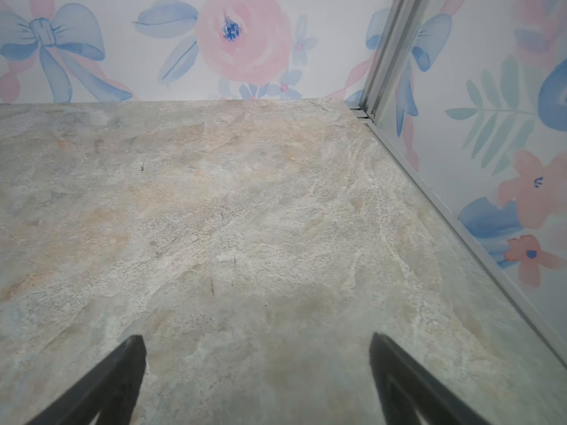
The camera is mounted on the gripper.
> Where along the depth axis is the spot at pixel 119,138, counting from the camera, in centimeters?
28.2cm
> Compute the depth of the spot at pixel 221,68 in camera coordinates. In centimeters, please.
37.3cm
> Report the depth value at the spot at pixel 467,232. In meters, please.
0.329m
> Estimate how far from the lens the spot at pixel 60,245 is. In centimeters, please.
18.1cm
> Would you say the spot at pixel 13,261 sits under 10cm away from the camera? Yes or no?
No
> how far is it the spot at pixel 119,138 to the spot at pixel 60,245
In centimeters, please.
15.4cm
